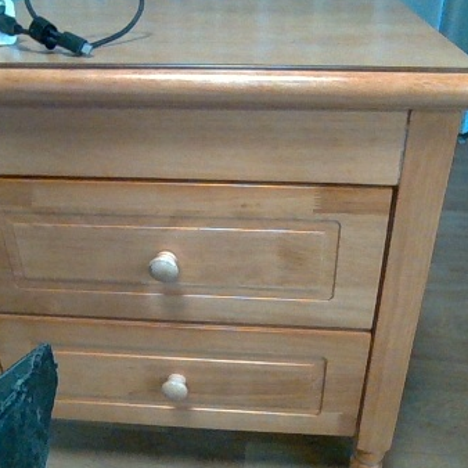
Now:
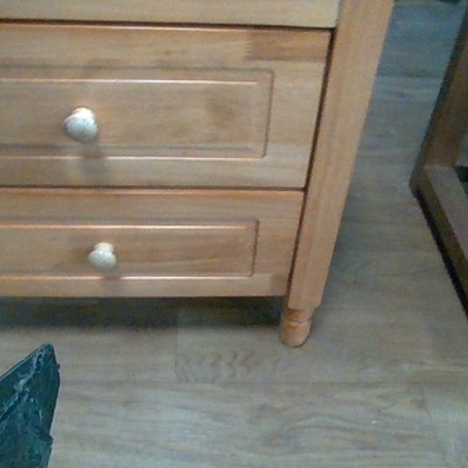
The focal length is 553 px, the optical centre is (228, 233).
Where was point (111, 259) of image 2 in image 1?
[183, 390]
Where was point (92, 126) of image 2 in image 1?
[173, 268]
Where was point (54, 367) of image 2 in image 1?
on the gripper
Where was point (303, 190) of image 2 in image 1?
[371, 331]
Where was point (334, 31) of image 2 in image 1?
[396, 188]
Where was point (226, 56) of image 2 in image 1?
[296, 209]
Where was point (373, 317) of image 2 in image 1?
[450, 464]
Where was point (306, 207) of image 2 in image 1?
[374, 347]
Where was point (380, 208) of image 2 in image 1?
[455, 345]
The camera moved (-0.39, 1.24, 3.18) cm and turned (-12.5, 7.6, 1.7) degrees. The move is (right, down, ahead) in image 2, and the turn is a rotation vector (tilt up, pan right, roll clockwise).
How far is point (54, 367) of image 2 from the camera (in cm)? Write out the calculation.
Match in image 1: it moves with the camera, so can't triangulate
Depth by eye ≈ 10.1 cm
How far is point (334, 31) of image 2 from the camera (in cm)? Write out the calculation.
Match in image 1: (396, 188)
Lens distortion: small
Without the rotation = (396, 188) rotated by (12.5, -7.6, -1.7) degrees = (320, 62)
Shift in y = 62 - 31 = 31 px
Pixels from centre = 62 - 233 = -171 px
Depth = (focal length * move down - pixels from centre * move ahead) / shift = (553 * 1.24 - (-171) * 3.18) / 31 = (685.72 - (-543.78)) / 31 = 1229.5 / 31 = 39.7 cm
